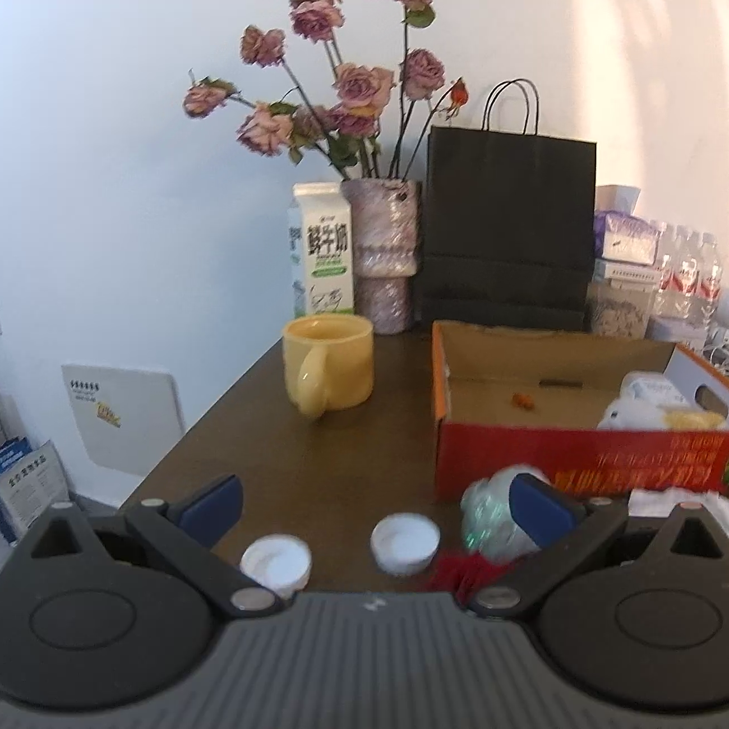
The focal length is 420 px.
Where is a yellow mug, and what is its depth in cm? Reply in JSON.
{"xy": [328, 350], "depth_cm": 40.1}
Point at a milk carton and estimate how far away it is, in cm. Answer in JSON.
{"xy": [319, 213], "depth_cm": 54.1}
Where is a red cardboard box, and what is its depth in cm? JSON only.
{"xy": [571, 373], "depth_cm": 47.8}
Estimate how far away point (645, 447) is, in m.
0.258
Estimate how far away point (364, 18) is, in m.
0.544
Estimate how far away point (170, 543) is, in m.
0.072
